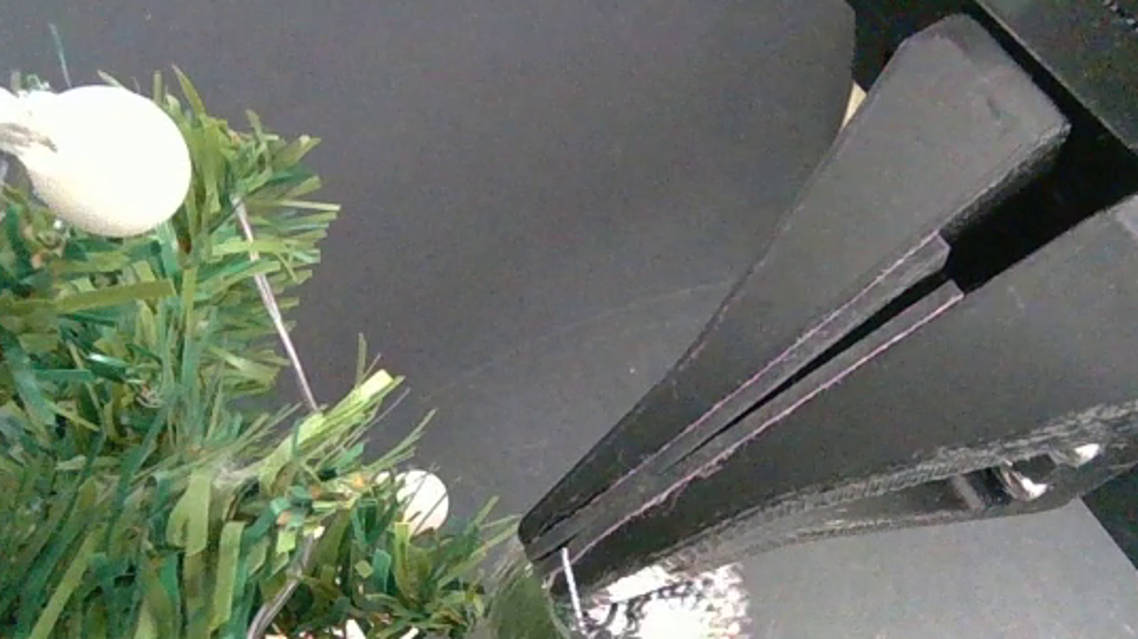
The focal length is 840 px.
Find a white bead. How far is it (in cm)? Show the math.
Position in the image: (113, 177)
Edge pixels: (106, 88), (106, 234)
Apparent span = 234 - 88 = 146 px
Real span ≈ 1.5 cm
Depth = focal length × real span / apparent span = 840 × 1.5 / 146 = 8.6 cm
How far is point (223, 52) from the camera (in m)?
0.43
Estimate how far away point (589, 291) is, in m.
0.39
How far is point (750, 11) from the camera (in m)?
0.42
